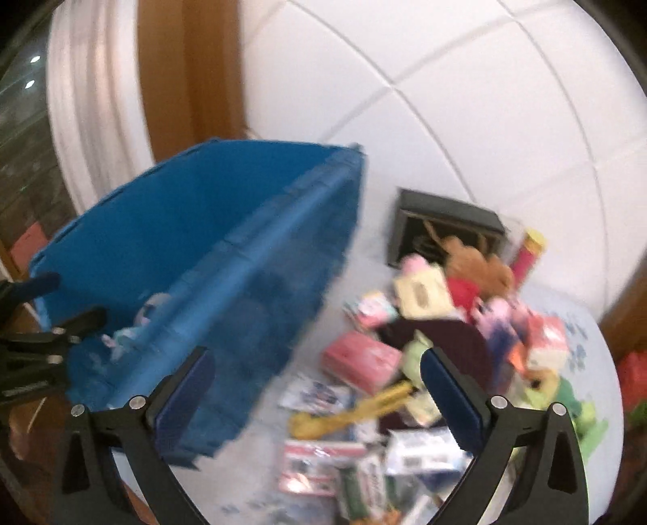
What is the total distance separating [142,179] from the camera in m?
0.397

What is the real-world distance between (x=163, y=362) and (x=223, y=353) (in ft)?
0.210

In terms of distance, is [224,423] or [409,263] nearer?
[224,423]

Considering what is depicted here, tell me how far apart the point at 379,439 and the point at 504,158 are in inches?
26.55

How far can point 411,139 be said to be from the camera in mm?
532

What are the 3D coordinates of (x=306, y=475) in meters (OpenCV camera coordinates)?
(-0.016, 0.272, 0.261)

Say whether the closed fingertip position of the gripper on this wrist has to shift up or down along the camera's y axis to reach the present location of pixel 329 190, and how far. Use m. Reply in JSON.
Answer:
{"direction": "up", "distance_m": 0.151}

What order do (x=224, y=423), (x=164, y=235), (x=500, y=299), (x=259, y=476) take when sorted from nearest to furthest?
(x=224, y=423) < (x=259, y=476) < (x=500, y=299) < (x=164, y=235)

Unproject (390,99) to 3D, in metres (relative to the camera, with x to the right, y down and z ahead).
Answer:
(0.178, -0.438, 0.483)

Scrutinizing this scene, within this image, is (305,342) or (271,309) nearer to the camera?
(271,309)

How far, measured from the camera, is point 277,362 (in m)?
0.319

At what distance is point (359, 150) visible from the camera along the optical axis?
1.418 ft

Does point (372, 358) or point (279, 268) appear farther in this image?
point (372, 358)

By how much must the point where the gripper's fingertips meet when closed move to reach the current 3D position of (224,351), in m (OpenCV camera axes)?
(-0.084, 0.030, 0.072)

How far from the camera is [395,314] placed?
1.539 ft

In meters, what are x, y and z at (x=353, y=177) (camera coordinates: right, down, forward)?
(0.059, -0.168, 0.397)

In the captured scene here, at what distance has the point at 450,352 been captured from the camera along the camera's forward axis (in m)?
0.345

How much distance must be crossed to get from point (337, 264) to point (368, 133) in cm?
38.3

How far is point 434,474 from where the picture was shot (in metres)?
0.241

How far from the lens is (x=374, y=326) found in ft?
1.504

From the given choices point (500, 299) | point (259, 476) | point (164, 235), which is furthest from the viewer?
point (164, 235)

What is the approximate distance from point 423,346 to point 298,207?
266 millimetres

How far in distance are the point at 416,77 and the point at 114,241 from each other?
0.759m

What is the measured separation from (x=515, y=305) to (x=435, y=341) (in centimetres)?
22.5

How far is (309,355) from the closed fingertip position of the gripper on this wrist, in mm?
340

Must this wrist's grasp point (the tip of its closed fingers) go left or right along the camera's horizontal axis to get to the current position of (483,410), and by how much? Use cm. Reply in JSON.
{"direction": "right", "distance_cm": 5.2}

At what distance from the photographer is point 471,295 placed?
40.8 cm
